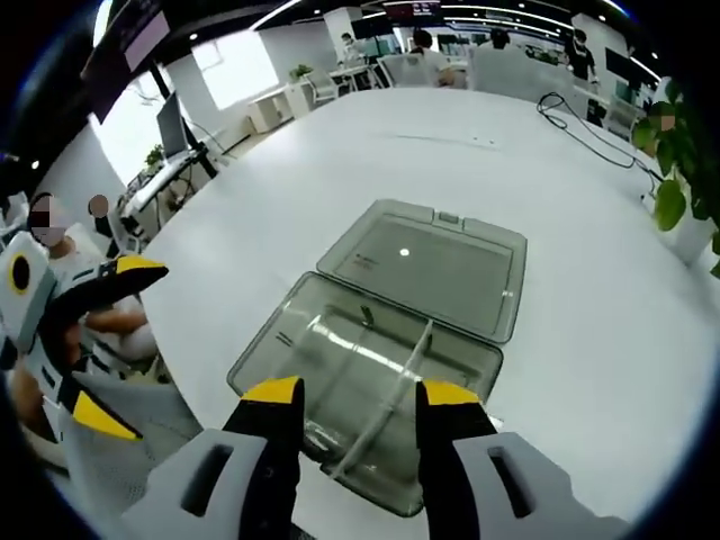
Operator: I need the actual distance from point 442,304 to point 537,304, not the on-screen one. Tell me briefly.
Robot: A straight line from point 442,304 to point 537,304 would be 101 millimetres long.
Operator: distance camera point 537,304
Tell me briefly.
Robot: From the lens, point 537,304 is about 173 millimetres away.
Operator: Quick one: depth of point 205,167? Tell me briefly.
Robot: Measured from the camera, point 205,167 is 718 millimetres away.
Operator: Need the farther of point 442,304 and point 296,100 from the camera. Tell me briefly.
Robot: Seen from the camera, of point 442,304 and point 296,100 the further one is point 296,100.
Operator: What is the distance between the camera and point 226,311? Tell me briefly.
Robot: The camera sees point 226,311 at a depth of 255 millimetres.
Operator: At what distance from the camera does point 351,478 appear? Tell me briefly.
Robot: From where the picture was taken, point 351,478 is about 128 millimetres away.
